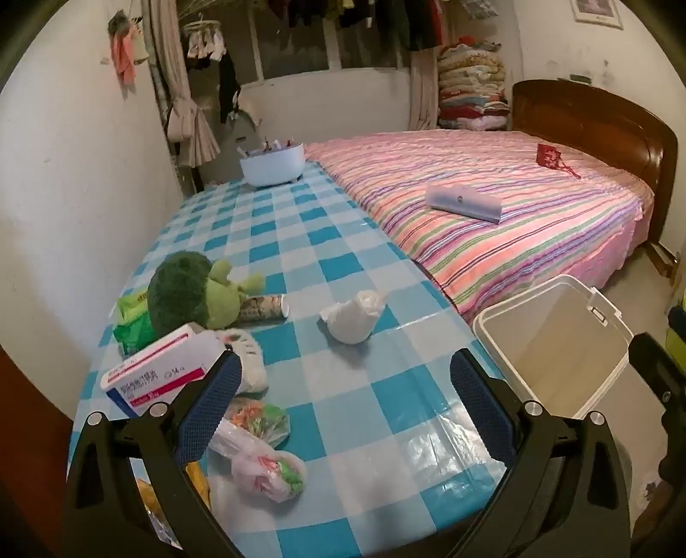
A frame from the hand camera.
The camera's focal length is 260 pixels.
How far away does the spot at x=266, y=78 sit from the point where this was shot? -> 1945 mm
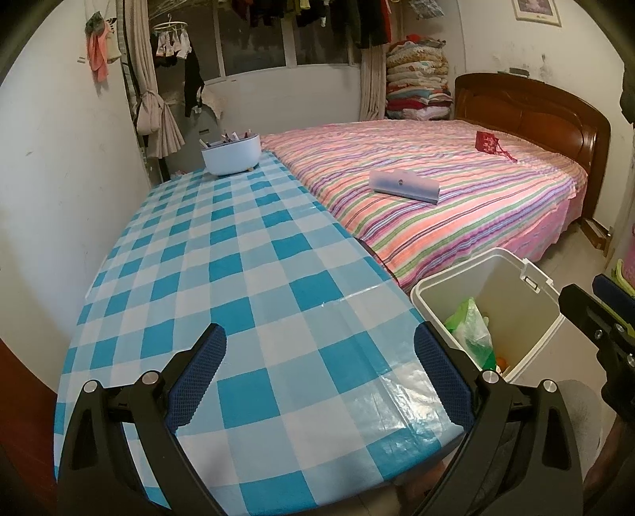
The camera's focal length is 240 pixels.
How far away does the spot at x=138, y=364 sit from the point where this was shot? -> 224 mm
